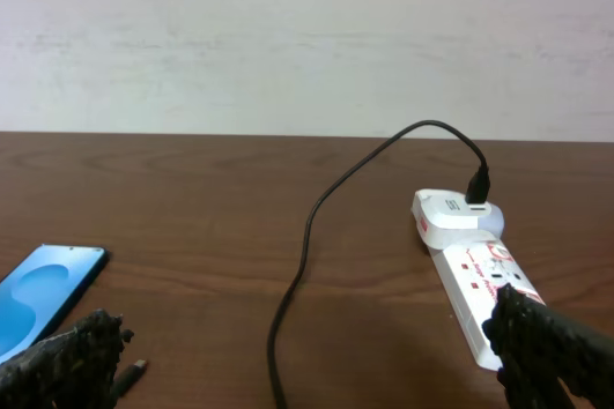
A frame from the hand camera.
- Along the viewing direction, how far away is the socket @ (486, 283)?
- Depth: 29.8 cm.
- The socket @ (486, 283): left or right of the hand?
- Right, judging by the image.
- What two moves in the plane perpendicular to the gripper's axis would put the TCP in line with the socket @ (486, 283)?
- Shift 15.5 cm right and 11.4 cm down.
